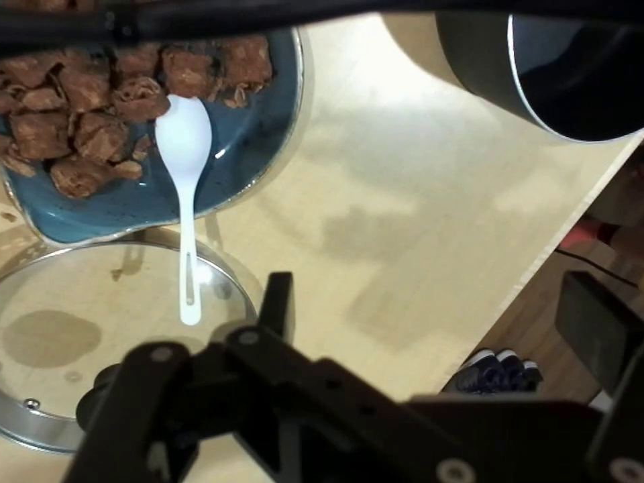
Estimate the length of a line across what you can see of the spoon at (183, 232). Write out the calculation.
True size ≈ 14.7 cm
Opposite edges: (183, 97), (183, 323)
Size in the image = 323 - 97 = 226 px
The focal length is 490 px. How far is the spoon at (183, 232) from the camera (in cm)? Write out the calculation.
Distance = focal length · true size / size in the image = 490 · 14.7 / 226 = 31.9 cm
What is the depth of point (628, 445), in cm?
7.4
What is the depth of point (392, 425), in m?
0.08
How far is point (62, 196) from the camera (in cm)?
29.1
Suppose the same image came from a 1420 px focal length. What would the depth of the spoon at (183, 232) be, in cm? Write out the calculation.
Distance = focal length · true size / size in the image = 1420 · 14.7 / 226 = 92.4 cm
